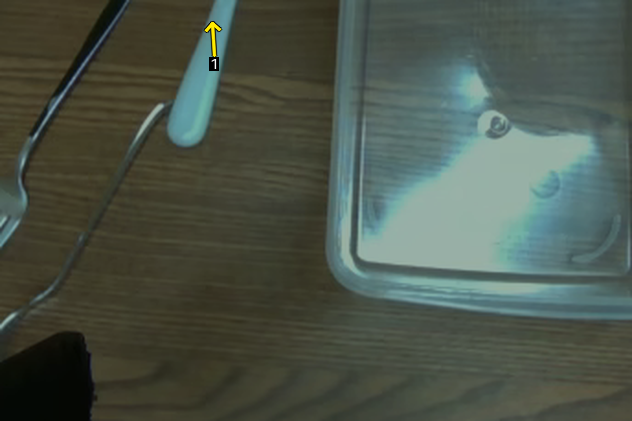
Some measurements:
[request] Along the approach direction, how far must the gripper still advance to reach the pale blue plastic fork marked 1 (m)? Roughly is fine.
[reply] 0.28
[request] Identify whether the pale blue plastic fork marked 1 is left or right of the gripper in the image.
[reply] left
